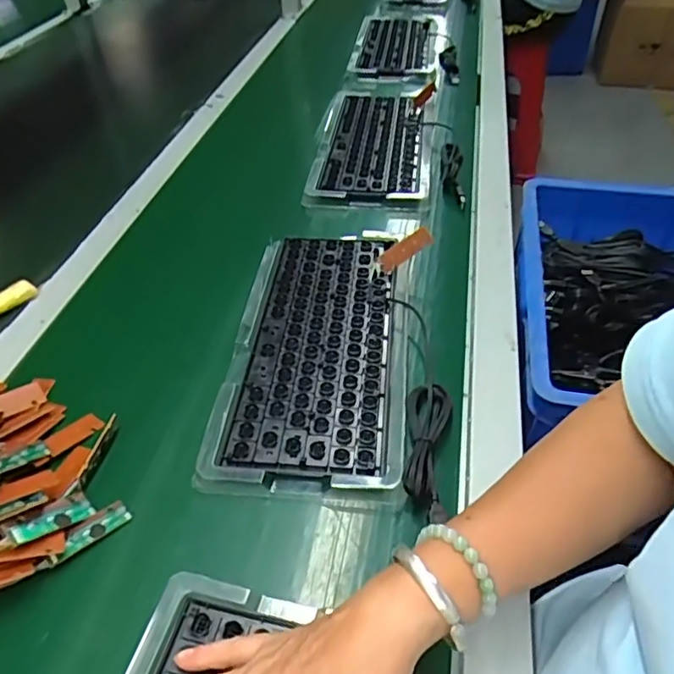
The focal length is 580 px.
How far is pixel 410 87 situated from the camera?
1079 mm

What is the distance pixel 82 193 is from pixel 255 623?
1.902m

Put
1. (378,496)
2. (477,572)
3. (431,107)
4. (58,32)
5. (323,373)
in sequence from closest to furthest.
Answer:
(477,572), (378,496), (323,373), (431,107), (58,32)

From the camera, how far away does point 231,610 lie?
0.359 meters

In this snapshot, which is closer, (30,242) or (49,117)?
(49,117)

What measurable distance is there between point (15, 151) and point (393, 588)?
73.19 inches

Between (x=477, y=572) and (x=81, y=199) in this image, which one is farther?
(x=81, y=199)

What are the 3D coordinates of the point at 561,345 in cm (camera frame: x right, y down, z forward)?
(25.4, 1.0, 65.5)

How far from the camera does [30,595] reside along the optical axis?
14.99 inches

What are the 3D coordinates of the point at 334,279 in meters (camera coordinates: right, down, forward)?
(-0.002, -0.059, 0.596)

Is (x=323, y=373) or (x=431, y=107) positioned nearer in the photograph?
(x=323, y=373)

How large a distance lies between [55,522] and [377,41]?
1146 millimetres

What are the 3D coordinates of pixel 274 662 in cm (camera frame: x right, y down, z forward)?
(-3.1, 16.5, 29.3)

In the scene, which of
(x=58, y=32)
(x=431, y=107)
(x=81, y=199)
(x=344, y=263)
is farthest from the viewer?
(x=81, y=199)

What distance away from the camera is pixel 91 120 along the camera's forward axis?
1.632m

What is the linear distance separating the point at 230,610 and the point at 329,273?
1.134 feet

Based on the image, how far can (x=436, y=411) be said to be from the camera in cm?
48.0

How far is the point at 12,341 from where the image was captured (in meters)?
0.554

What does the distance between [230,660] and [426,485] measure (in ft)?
0.560

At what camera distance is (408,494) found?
16.29 inches

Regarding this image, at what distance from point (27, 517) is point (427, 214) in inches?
20.70

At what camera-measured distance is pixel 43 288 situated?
61.0 cm

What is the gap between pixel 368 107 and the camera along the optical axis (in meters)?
0.935
